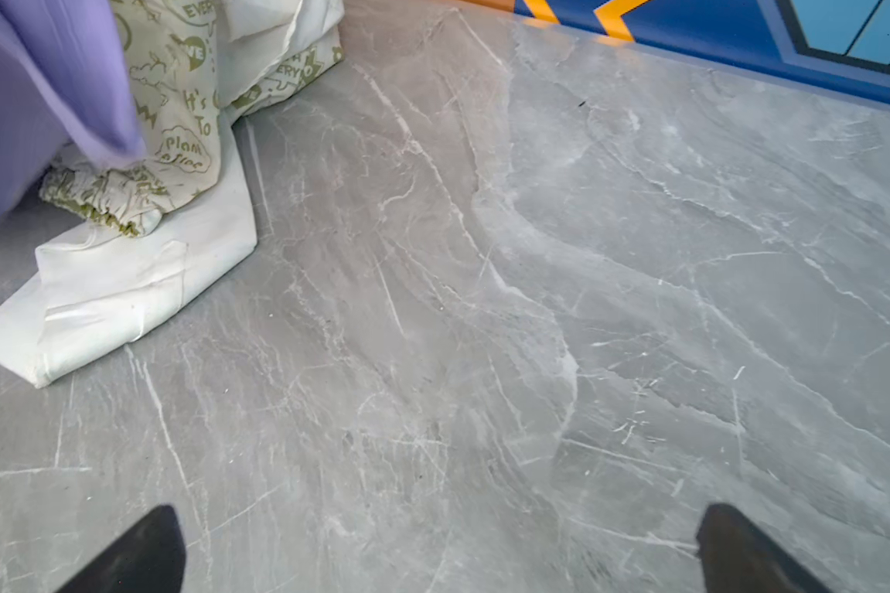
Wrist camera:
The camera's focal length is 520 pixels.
<question>Report fingertip-to-plain white garment seen at column 110, row 284 range. Report lengths in millimeters.</question>
<answer>338</answer>
